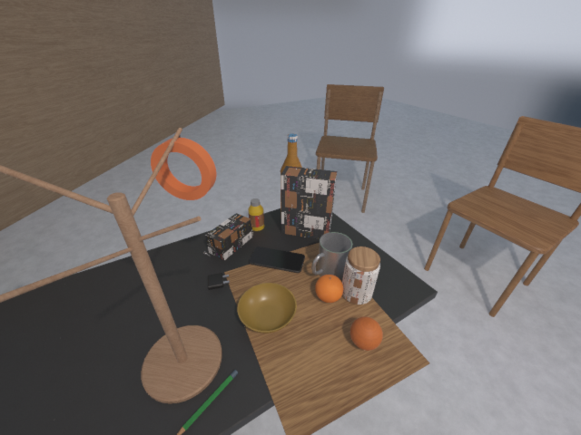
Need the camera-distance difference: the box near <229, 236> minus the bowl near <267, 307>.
Approximately 12.4 cm.
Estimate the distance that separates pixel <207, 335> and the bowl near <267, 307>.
Approximately 14.8 cm.
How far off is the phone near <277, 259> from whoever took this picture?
Approximately 80.1 cm.
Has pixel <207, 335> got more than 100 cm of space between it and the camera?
No.
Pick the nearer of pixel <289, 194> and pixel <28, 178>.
Pixel <28, 178>.
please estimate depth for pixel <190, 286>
Approximately 72.8 cm.
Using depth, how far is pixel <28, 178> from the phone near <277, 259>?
Approximately 56.8 cm.
